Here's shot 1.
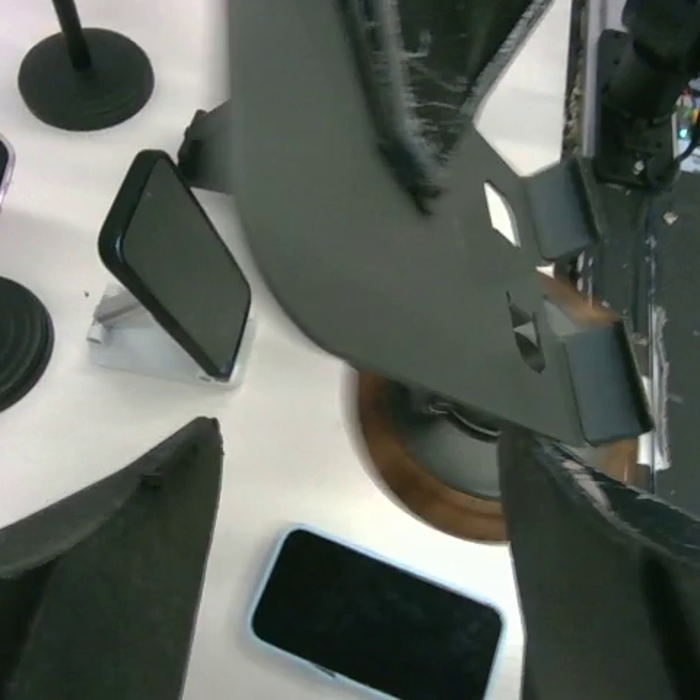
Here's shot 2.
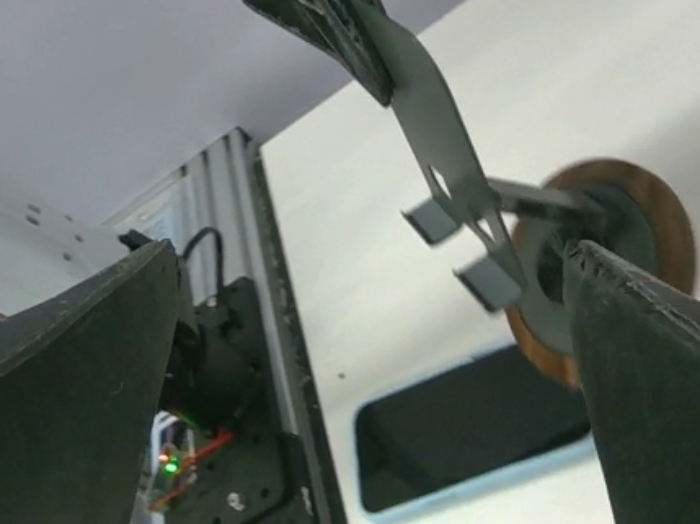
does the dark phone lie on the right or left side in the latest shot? Right
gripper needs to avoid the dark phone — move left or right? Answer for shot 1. Right
